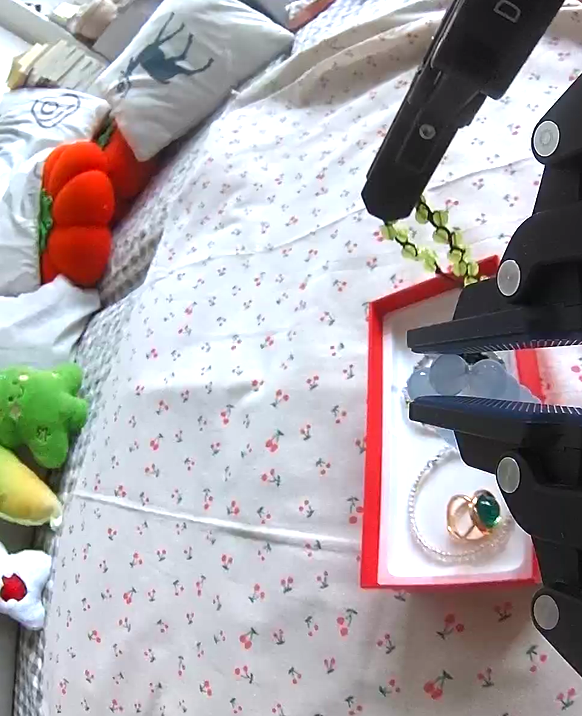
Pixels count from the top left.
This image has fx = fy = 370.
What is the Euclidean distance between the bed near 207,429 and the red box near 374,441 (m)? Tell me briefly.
It comes to 0.210m.
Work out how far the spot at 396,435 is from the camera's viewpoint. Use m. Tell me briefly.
Maybe 0.255m.
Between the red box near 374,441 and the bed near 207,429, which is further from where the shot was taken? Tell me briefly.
the bed
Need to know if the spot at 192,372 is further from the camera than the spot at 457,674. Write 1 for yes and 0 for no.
1
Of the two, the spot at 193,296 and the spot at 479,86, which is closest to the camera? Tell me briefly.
The spot at 479,86 is closest.
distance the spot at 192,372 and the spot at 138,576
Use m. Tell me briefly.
Roughly 0.214m in a straight line.
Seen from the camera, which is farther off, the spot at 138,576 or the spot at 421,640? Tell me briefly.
The spot at 138,576 is farther.
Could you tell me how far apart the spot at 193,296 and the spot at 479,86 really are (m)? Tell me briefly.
About 0.453m, straight-line.
